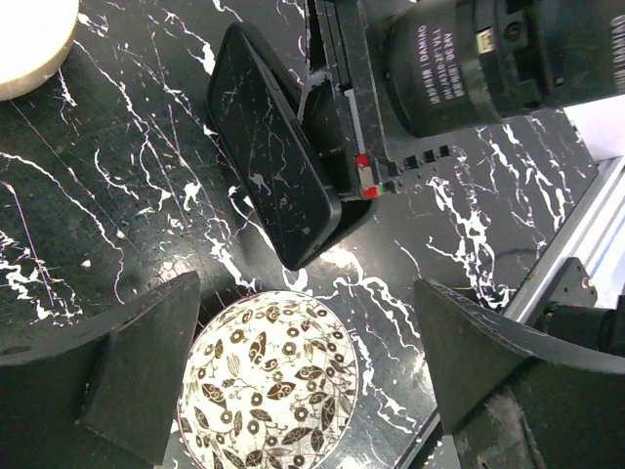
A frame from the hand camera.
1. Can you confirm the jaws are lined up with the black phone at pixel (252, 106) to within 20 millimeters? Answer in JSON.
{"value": false}
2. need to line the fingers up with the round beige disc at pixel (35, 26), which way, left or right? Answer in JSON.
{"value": "left"}
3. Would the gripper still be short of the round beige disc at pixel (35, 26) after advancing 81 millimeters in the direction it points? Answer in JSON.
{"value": true}
